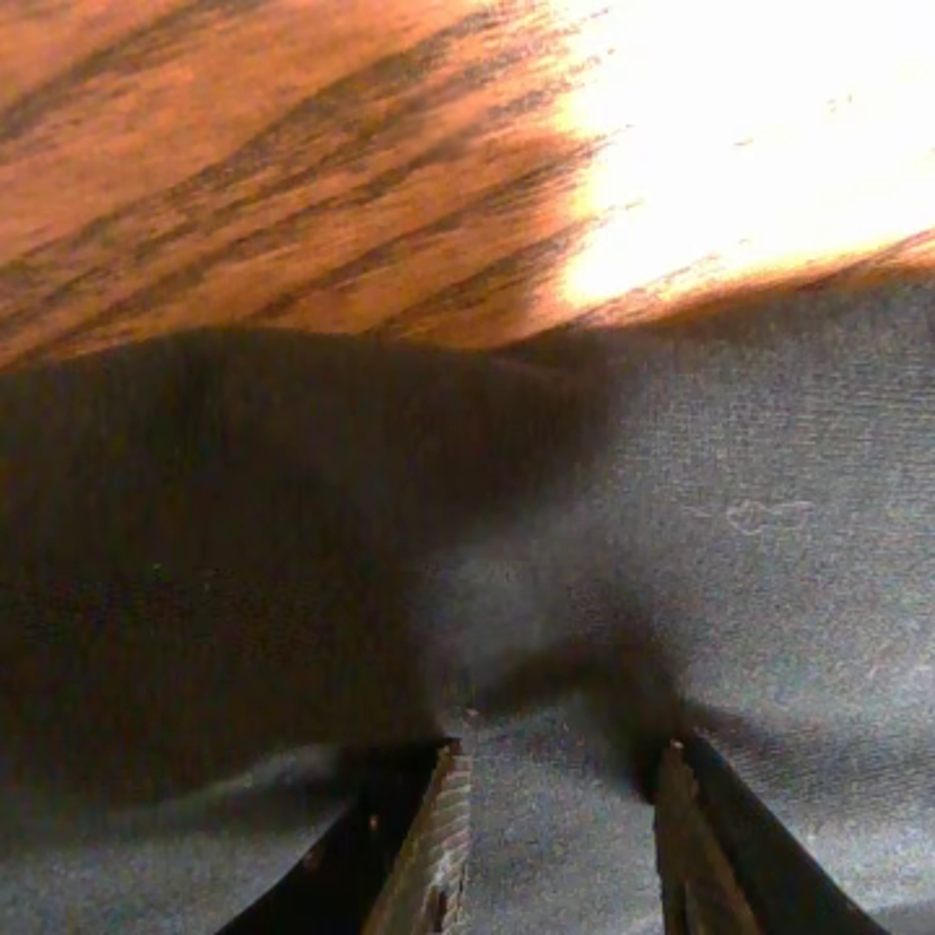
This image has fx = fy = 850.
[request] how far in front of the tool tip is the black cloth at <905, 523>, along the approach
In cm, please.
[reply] Around 0.8 cm.
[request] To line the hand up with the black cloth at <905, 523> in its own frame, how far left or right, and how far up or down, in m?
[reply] Right: 0.037 m, then up: 0.027 m.
